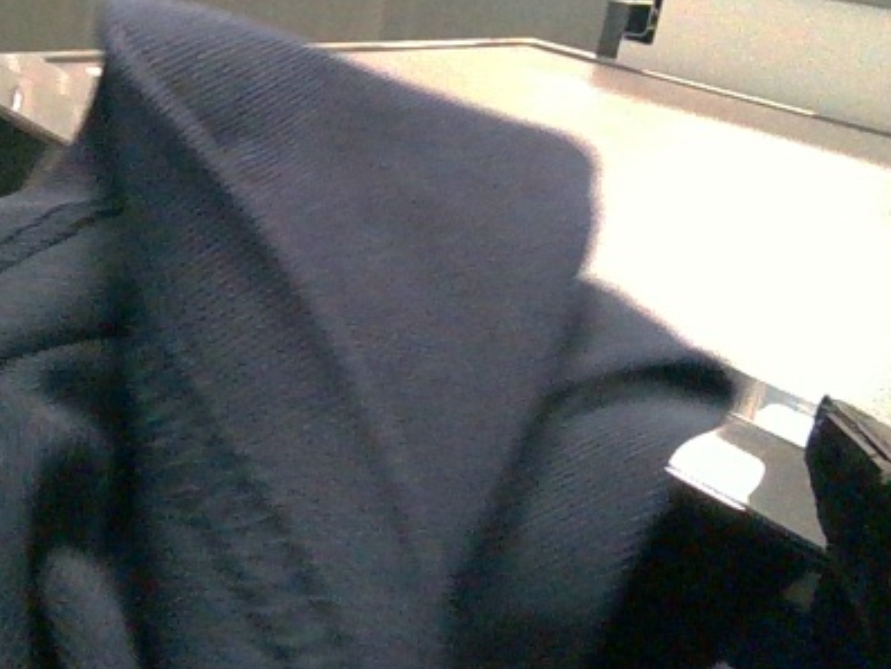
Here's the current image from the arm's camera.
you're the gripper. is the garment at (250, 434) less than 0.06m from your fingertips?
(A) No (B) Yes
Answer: (B) Yes
